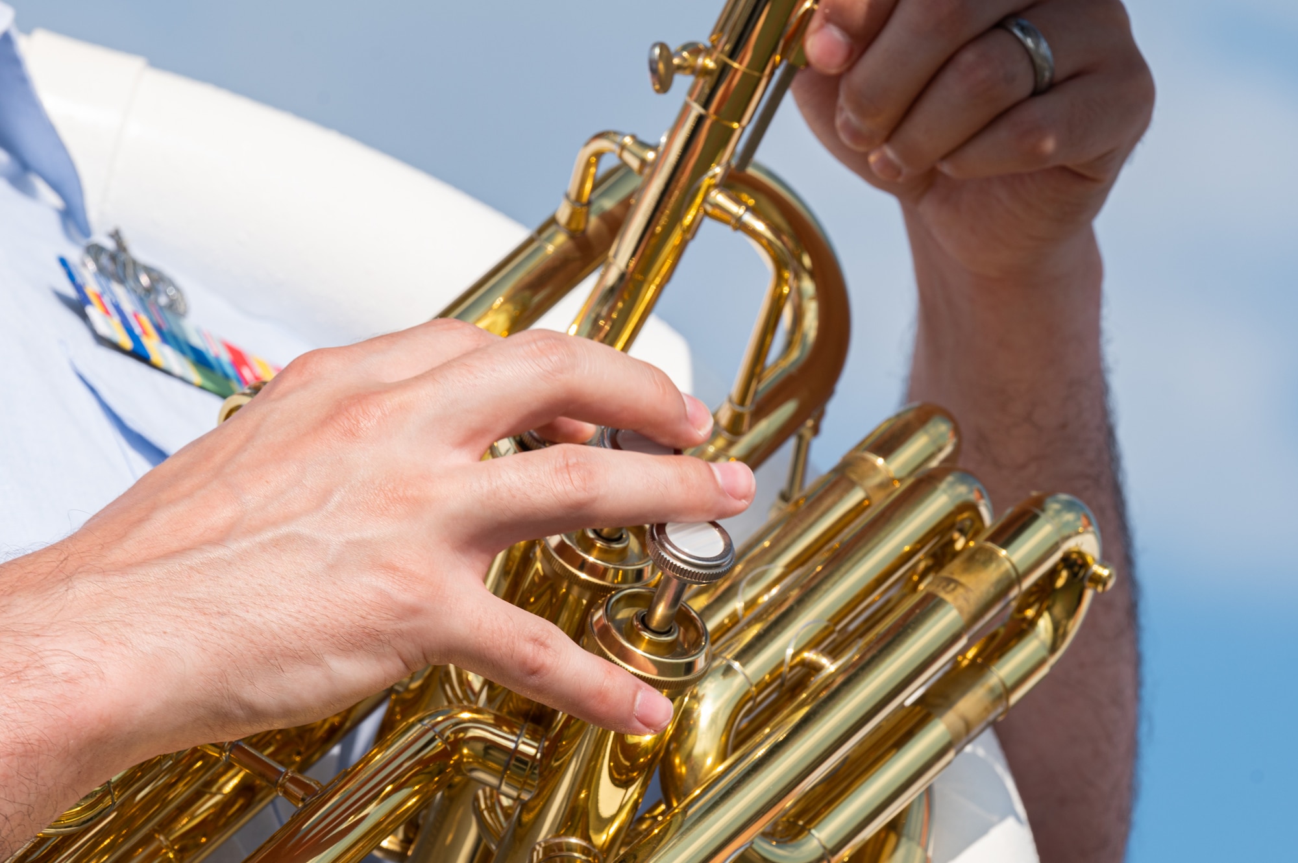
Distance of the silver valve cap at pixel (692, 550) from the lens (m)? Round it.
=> 0.47m
